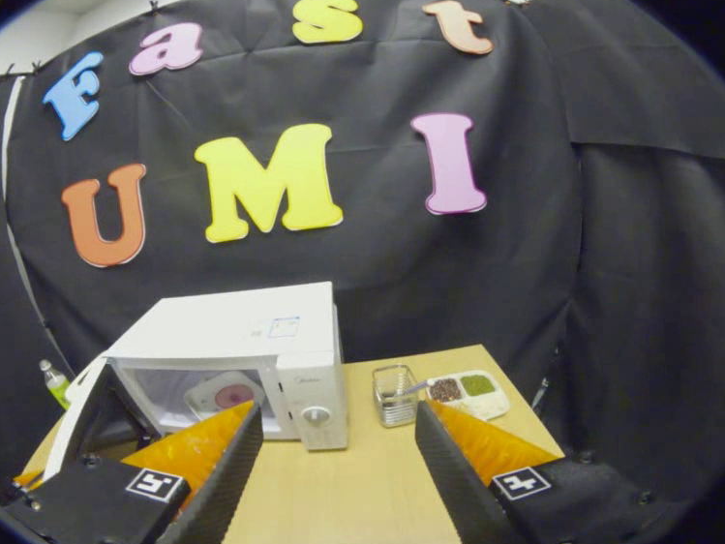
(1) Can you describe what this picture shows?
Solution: A two-fingered gripper with orange parts faces an open white microwave, a clear container and a divided tray of food-like items, with colourful letters on a black backdrop behind them.
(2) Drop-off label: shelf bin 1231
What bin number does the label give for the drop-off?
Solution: Bin 1231
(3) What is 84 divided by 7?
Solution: 12
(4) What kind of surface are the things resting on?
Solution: They are on a light wood-coloured table.
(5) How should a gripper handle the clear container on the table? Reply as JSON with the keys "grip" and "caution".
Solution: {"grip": "Close gently on two opposite sides and keep it upright", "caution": "Avoid squeezing hard or knocking the utensil resting beside it"}
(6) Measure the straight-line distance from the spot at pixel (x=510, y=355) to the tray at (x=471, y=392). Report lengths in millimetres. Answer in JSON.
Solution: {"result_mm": 471}
